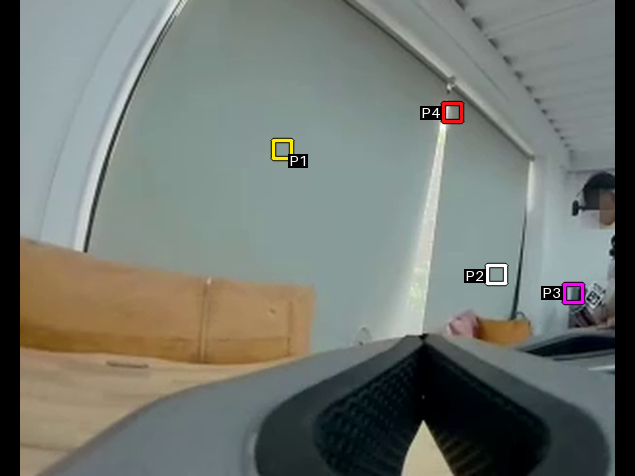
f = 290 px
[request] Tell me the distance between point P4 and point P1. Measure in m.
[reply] About 1.48 meters
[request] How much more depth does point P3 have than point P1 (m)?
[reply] About 1.07 meters
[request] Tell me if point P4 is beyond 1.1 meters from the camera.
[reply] Yes
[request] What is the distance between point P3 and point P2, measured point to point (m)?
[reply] About 1.24 meters
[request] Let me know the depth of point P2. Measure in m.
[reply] About 2.41 meters
